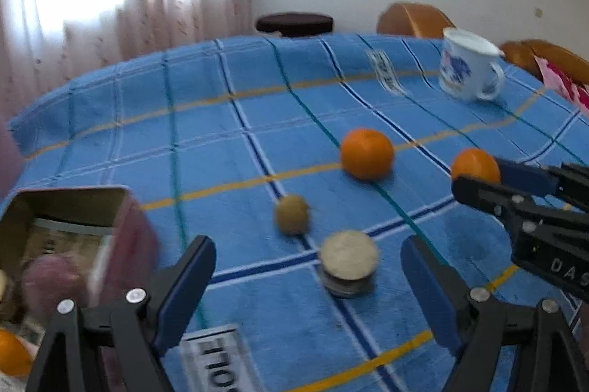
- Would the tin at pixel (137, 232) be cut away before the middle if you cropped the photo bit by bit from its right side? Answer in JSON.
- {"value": "no"}
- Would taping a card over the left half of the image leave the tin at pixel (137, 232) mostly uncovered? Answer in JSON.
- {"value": "no"}
